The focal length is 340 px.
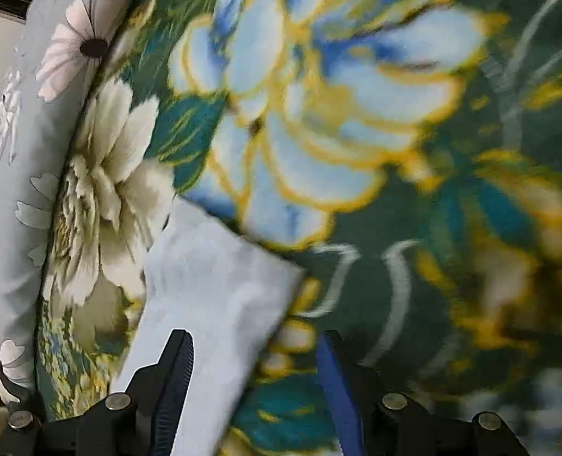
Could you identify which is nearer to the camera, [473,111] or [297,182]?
[473,111]

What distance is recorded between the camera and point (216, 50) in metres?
0.17

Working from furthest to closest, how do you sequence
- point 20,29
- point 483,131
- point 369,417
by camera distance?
1. point 20,29
2. point 483,131
3. point 369,417

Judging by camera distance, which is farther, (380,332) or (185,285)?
(185,285)

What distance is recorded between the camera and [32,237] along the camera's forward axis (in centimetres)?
28.0

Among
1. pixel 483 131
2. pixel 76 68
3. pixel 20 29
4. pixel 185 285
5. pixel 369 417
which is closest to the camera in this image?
pixel 369 417

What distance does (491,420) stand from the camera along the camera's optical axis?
0.205ft

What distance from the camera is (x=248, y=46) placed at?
6.14 inches

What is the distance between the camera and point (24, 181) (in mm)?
270

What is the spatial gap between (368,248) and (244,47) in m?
0.12

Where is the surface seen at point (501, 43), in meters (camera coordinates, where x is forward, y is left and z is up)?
(0.087, -0.080, 0.067)

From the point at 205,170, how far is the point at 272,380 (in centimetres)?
10.5

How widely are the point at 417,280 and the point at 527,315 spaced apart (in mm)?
40

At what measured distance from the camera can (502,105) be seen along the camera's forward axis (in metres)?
0.09

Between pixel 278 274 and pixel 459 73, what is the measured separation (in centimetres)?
10.4

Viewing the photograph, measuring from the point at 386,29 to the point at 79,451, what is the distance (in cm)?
16.6

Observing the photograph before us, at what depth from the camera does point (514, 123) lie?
0.09 meters

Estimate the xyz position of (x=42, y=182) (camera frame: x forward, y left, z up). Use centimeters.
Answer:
(27.2, 23.6, 5.0)

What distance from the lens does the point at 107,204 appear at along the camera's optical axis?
21.8 centimetres

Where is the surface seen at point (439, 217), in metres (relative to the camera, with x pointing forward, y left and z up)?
(0.101, -0.052, 0.004)

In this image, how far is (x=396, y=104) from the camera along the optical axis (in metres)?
0.11

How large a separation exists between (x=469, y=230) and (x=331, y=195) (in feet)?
0.17

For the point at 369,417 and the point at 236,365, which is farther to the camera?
the point at 236,365
